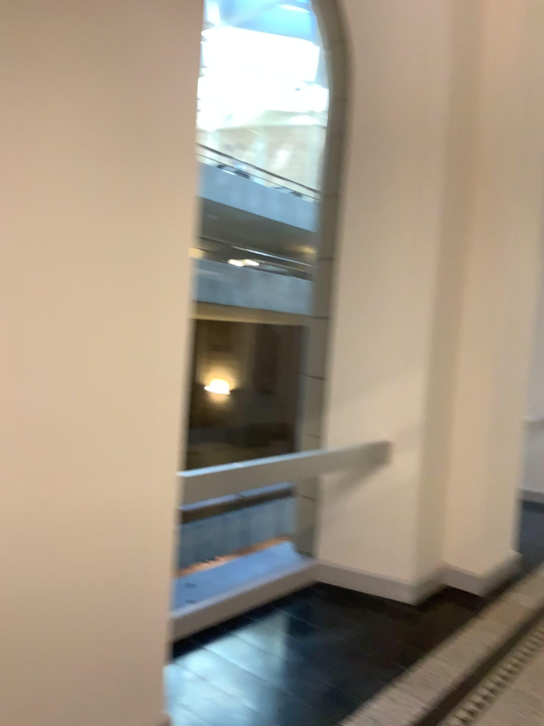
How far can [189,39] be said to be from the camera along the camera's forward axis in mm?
2082

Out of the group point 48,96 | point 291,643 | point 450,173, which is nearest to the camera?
point 48,96

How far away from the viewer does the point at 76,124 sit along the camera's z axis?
180cm

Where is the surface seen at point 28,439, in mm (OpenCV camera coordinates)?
(-710, 228, 1758)

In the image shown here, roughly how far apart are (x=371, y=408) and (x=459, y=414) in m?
0.64

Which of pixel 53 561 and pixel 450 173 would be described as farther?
pixel 450 173

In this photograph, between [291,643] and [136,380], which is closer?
[136,380]

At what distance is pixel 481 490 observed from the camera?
397cm

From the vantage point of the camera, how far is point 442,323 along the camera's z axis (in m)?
3.92

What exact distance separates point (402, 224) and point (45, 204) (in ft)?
8.22

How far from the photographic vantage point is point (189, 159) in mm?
2133

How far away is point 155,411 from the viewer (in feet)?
6.92

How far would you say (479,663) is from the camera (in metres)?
2.99

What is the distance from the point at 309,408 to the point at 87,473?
230 cm

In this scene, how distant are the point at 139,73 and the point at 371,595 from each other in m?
3.12

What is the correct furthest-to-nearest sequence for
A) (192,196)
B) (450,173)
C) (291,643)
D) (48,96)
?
(450,173) > (291,643) > (192,196) > (48,96)

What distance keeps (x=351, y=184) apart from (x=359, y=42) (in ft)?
2.91

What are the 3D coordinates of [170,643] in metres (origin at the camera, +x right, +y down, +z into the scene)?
(-0.49, 1.33, 2.86)

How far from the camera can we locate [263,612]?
337 cm

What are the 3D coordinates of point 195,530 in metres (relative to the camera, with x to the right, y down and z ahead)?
(-0.51, 1.12, 4.01)

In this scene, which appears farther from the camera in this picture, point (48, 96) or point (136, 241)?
point (136, 241)

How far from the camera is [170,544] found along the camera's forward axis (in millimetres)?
2191

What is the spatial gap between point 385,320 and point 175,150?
6.71ft
